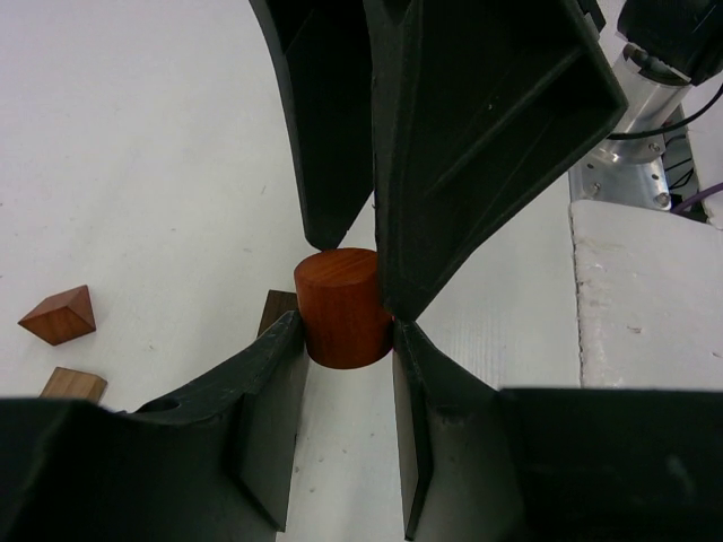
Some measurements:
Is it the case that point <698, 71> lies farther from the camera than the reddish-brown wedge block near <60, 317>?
Yes
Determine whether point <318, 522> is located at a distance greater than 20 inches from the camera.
No
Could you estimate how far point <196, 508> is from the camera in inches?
2.5 inches
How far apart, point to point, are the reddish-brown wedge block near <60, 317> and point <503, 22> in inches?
12.6 inches
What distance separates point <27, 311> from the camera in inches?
13.0 inches
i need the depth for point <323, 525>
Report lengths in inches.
10.3 inches
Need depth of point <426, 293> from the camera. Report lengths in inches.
5.4 inches
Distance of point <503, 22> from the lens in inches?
4.3 inches
